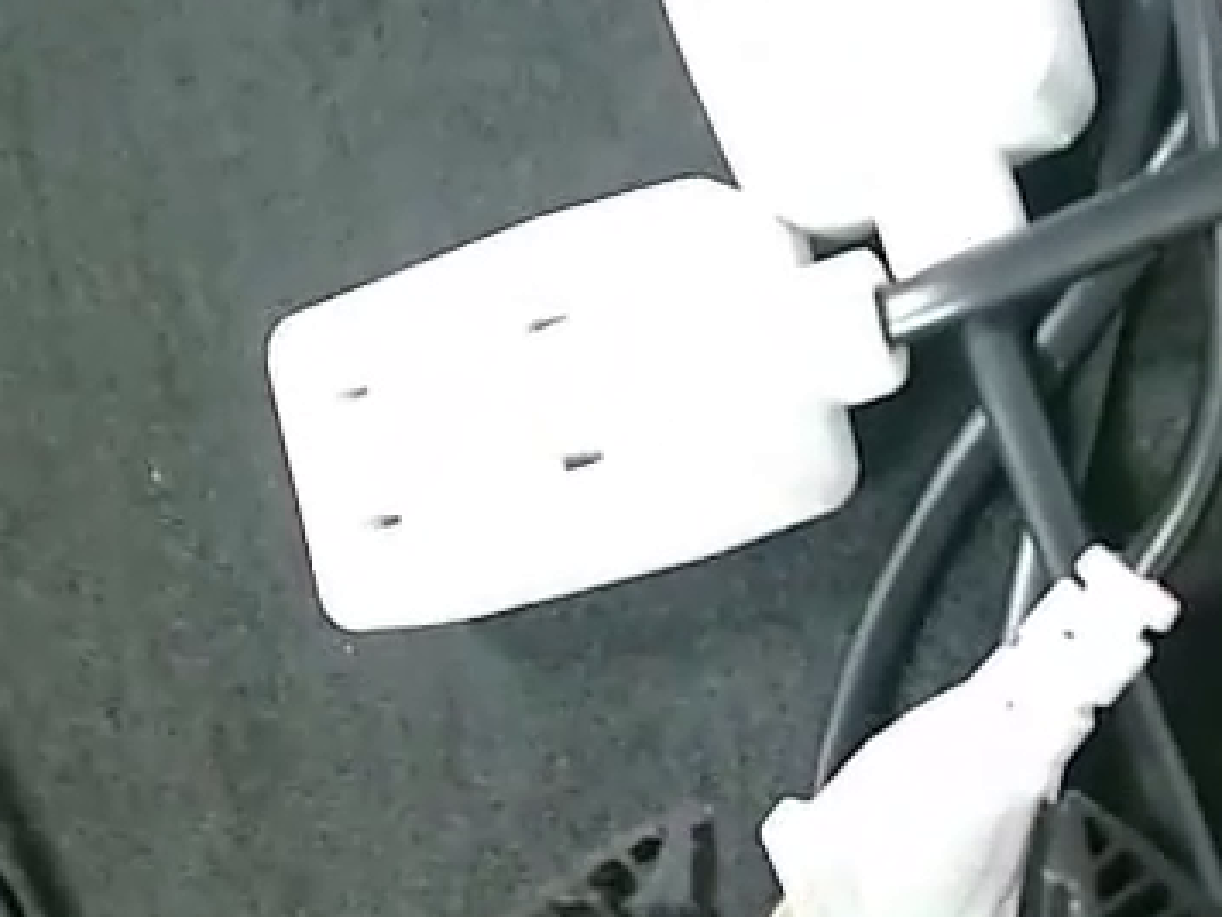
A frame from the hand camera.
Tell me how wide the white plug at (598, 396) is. 30 millimeters
